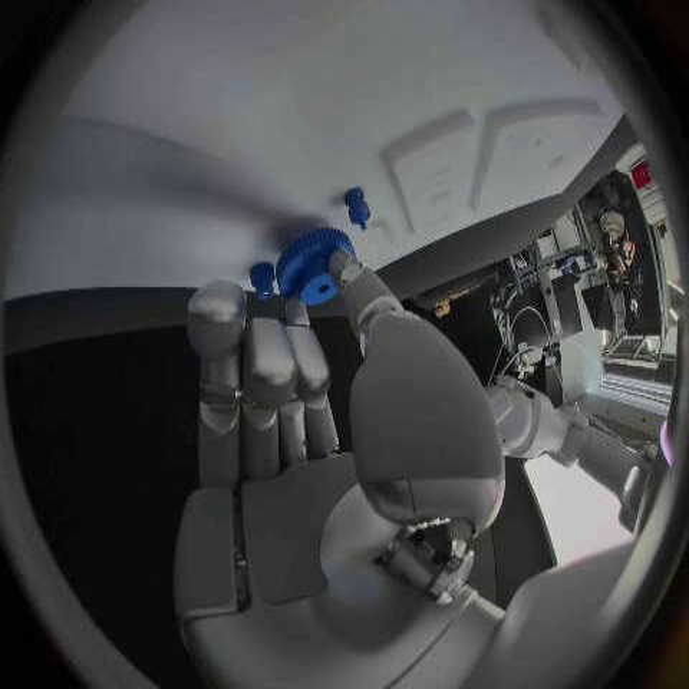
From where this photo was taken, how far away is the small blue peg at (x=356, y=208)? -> Approx. 106 millimeters.
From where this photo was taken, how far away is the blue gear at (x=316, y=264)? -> Approx. 133 millimeters.
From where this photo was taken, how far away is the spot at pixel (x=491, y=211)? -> Approx. 161 millimeters.
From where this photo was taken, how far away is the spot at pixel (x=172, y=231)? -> Approx. 78 millimeters.
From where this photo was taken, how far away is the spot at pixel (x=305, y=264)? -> Approx. 132 millimeters.
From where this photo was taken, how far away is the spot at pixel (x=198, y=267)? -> Approx. 118 millimeters.
